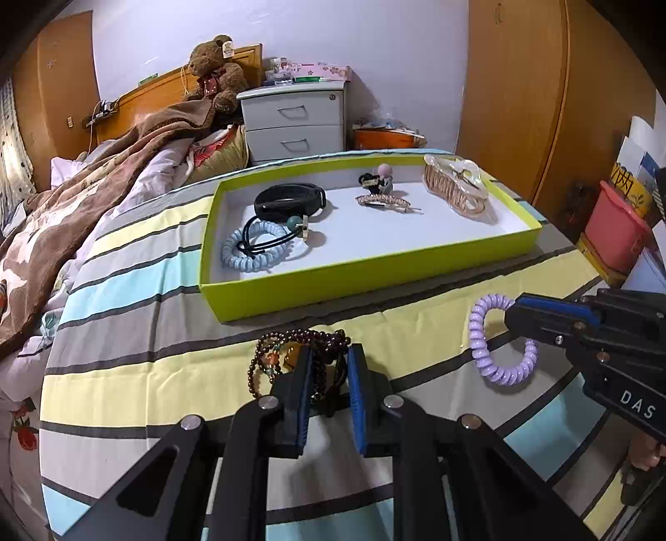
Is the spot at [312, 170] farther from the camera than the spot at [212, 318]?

Yes

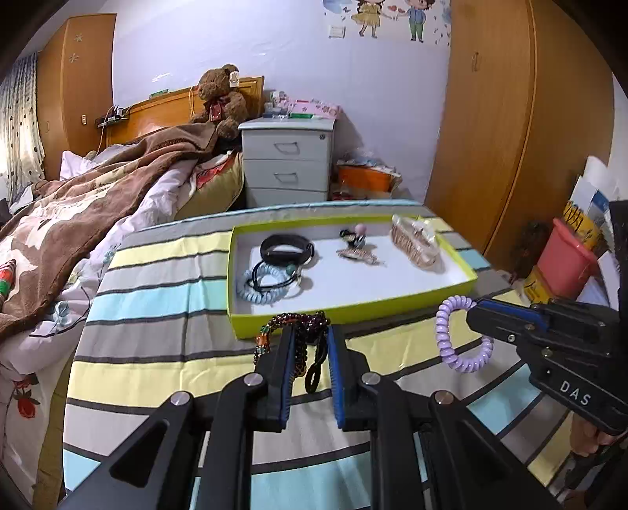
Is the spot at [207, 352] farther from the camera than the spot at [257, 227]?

No

